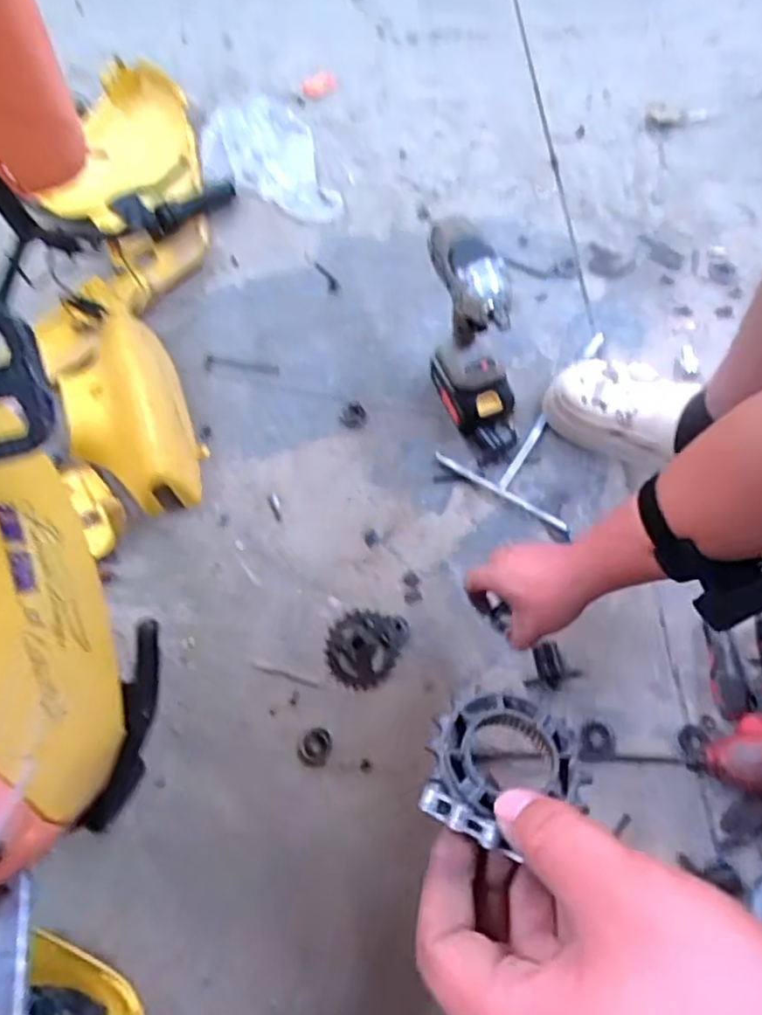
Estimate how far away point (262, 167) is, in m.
1.181
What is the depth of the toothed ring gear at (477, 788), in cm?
26.7
